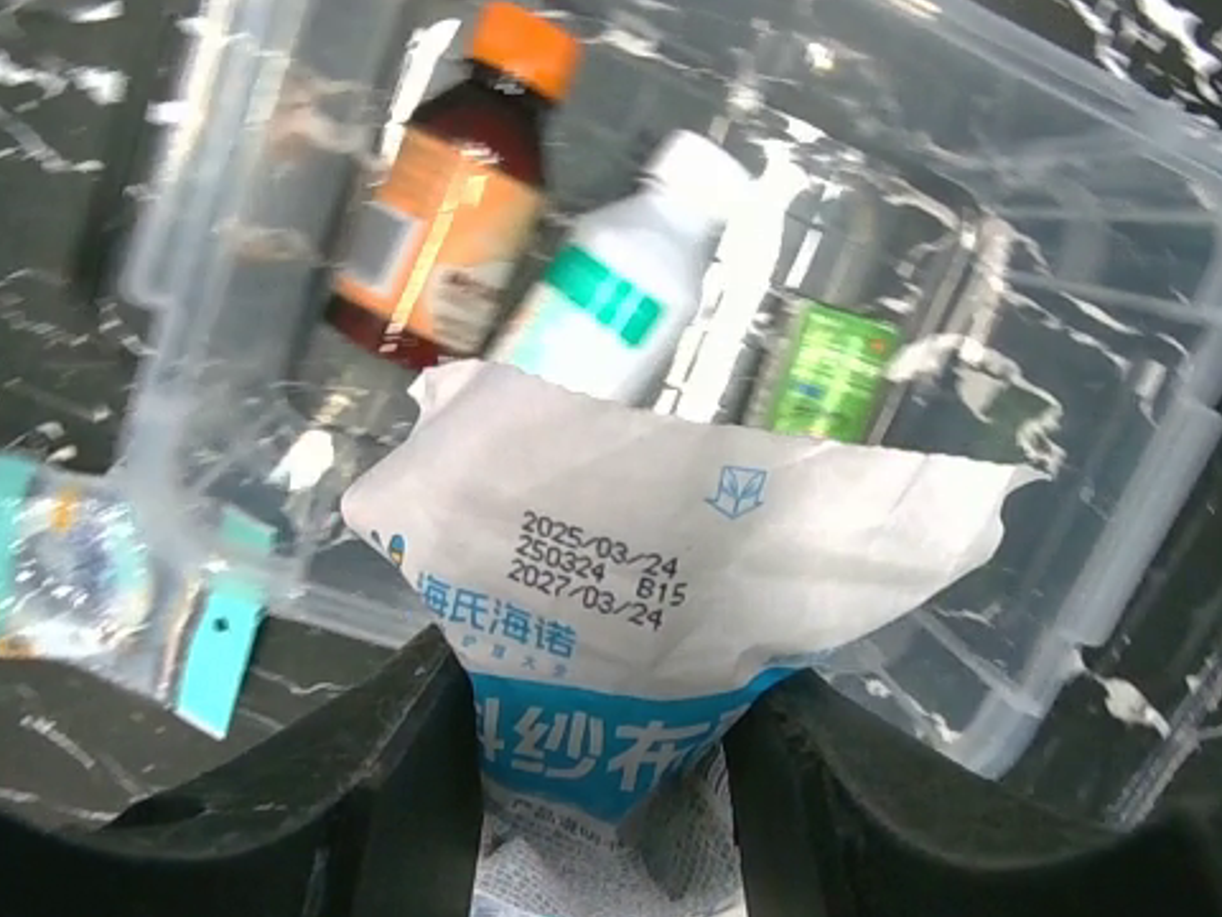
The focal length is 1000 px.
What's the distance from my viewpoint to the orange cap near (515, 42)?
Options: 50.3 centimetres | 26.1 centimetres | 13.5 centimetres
26.1 centimetres
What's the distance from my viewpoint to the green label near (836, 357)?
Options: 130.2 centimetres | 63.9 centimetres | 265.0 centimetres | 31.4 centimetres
31.4 centimetres
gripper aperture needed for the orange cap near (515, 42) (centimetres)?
1.6 centimetres
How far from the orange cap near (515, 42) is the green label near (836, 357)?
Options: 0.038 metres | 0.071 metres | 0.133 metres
0.133 metres
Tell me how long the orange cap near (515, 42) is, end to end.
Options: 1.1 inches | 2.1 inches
1.1 inches
